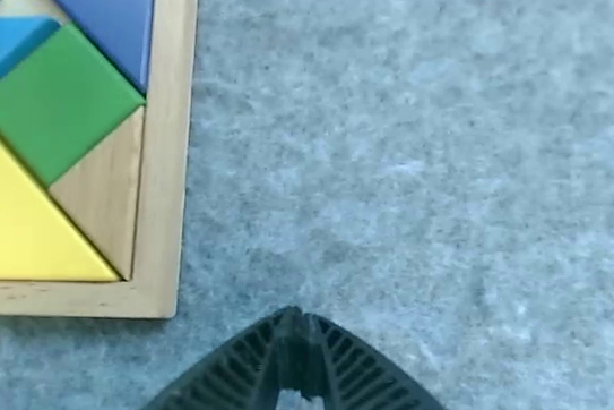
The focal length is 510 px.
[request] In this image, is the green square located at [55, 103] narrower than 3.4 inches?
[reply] Yes
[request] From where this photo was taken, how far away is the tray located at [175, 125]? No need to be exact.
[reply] 6 inches
